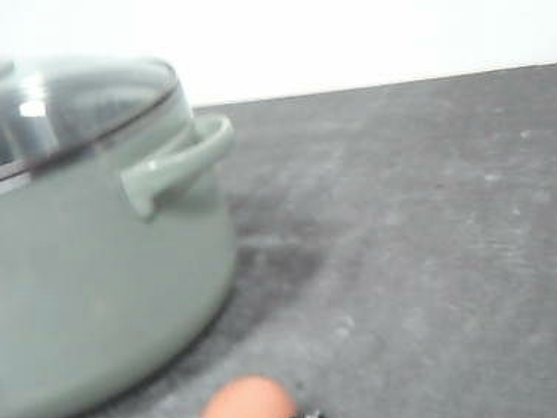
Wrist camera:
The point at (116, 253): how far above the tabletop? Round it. 3 in
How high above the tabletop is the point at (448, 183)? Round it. 0 in
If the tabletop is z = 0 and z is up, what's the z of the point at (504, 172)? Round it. 0 in
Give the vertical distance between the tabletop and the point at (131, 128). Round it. 5 in
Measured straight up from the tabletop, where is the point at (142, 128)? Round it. 5 in
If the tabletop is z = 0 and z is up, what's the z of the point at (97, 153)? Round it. 5 in
